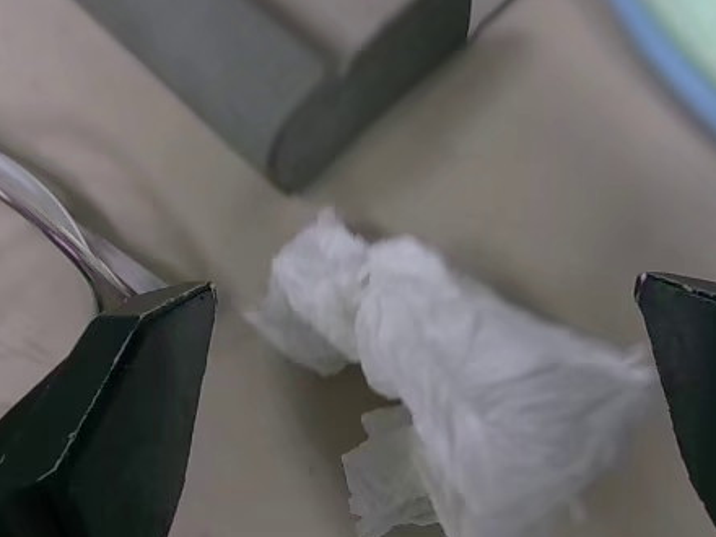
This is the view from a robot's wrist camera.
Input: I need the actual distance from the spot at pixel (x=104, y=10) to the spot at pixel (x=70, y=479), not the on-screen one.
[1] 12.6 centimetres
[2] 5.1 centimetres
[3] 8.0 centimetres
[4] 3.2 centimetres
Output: 1
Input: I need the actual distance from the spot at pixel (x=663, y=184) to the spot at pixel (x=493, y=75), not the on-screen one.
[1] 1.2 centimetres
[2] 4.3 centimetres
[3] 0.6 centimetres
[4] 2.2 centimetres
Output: 2
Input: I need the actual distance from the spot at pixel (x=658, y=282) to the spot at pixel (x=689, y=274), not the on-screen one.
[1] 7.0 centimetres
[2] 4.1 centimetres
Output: 2
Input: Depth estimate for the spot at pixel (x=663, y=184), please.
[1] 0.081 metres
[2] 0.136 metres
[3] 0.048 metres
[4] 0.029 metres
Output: 2
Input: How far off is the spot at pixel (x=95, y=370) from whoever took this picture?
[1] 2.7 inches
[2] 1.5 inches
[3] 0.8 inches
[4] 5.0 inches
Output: 1
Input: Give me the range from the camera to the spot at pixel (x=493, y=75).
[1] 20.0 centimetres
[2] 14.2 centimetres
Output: 2
